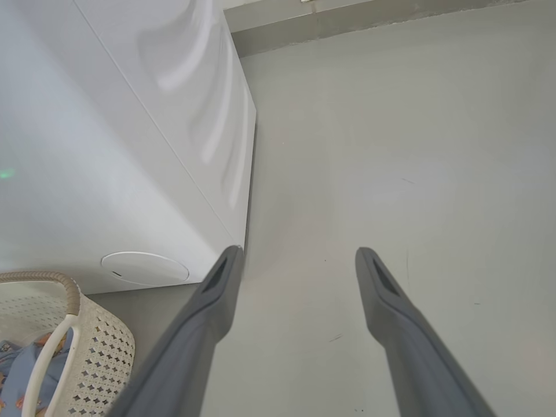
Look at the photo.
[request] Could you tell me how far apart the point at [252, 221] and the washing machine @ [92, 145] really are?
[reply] 28.8 centimeters
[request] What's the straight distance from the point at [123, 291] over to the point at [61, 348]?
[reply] 14.4 centimeters
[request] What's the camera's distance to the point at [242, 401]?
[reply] 31.8 centimeters
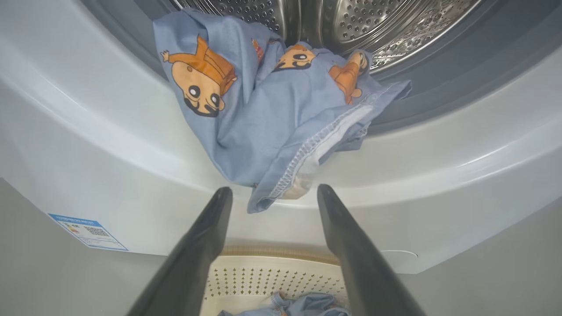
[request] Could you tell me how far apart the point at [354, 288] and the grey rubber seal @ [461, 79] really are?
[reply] 15.7 centimeters
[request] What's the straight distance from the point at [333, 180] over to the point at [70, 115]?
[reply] 22.5 centimeters
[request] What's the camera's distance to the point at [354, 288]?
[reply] 6.5 centimeters
